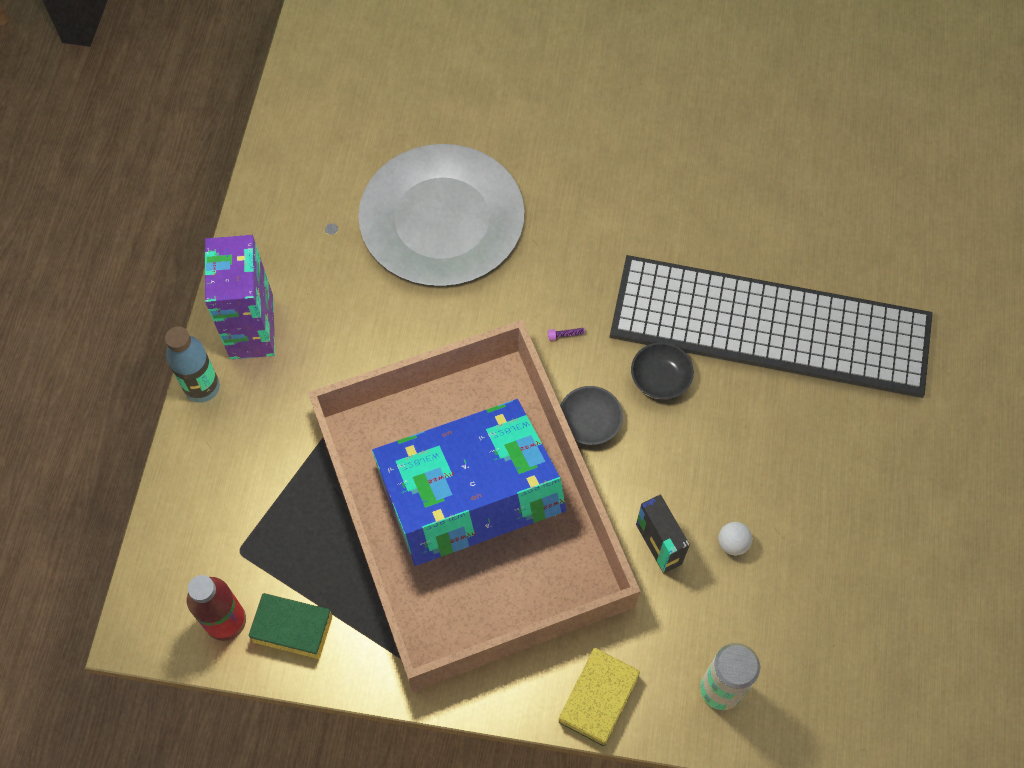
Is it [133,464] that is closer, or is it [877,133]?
[877,133]

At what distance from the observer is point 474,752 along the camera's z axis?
2410 millimetres

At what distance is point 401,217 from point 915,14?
0.878 metres

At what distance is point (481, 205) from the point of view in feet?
6.398

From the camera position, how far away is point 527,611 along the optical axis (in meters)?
1.699

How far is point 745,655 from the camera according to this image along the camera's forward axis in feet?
5.064

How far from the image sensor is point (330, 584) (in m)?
1.716

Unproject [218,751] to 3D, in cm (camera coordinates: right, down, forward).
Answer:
(-52.8, 66.1, 241.0)

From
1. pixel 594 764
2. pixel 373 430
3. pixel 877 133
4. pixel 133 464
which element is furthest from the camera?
pixel 133 464

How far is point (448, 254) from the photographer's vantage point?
191.6 centimetres

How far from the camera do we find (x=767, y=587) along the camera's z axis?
1715 mm

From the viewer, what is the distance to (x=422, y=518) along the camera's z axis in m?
1.629

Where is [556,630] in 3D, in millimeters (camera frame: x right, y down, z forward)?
(55, 304, 1654)

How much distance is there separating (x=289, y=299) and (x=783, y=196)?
0.732m

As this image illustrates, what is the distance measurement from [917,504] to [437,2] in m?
1.060

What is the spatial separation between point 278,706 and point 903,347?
4.281 feet

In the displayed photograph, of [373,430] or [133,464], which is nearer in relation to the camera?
[373,430]
